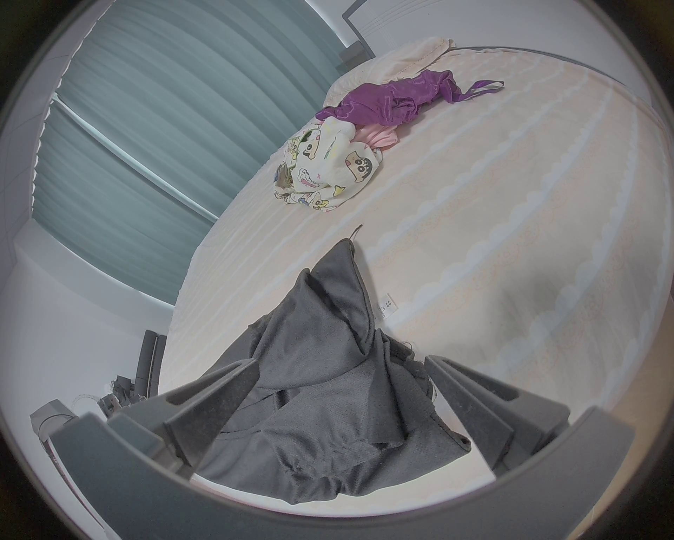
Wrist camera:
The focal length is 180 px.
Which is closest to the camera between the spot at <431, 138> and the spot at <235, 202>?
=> The spot at <431, 138>
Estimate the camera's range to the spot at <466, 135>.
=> Approximately 18.8 centimetres
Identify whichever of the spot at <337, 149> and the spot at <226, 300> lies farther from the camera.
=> The spot at <226, 300>
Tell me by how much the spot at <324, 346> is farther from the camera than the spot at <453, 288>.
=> Approximately 3.3 centimetres
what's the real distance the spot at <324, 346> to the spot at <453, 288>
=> Approximately 12.7 centimetres
